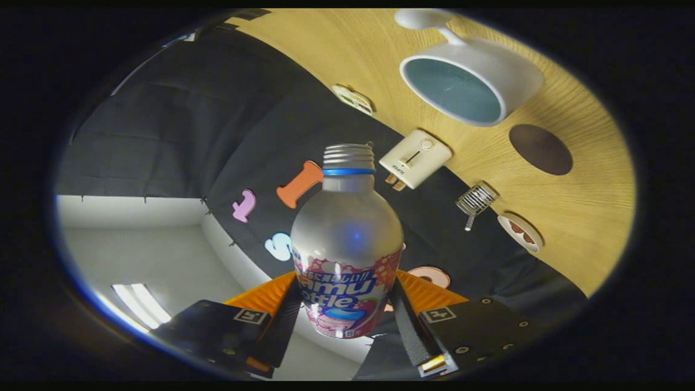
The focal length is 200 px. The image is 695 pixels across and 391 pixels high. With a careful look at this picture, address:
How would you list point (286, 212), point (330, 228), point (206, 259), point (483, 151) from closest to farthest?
1. point (330, 228)
2. point (483, 151)
3. point (286, 212)
4. point (206, 259)

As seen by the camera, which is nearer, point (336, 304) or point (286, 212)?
point (336, 304)

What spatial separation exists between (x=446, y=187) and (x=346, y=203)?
0.755 meters

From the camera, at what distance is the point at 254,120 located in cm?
85.6

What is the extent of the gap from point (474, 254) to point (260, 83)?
1291 millimetres

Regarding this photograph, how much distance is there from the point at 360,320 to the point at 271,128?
96.9cm

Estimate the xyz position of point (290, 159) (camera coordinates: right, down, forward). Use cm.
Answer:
(-25.9, -18.8, 87.0)

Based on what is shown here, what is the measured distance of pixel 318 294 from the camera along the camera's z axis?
0.101 m

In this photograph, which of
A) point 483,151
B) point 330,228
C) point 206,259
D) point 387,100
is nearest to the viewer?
point 330,228

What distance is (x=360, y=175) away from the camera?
104mm

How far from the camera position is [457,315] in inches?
2.51

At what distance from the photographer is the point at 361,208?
3.97 inches

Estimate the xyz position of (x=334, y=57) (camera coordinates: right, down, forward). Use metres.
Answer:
(-0.027, -0.376, 0.363)

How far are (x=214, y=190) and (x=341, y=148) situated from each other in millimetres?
1184

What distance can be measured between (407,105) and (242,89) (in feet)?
2.303

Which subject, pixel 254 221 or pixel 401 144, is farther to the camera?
pixel 254 221

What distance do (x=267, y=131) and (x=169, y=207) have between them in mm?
1080

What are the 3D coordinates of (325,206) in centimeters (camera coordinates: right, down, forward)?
(-1.1, 0.7, 10.2)

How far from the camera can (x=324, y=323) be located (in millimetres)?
107

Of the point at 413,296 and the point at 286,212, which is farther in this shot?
the point at 286,212

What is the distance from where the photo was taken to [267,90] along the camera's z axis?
749 millimetres

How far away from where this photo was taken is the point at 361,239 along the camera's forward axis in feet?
0.307

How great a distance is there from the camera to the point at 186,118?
57.1 centimetres
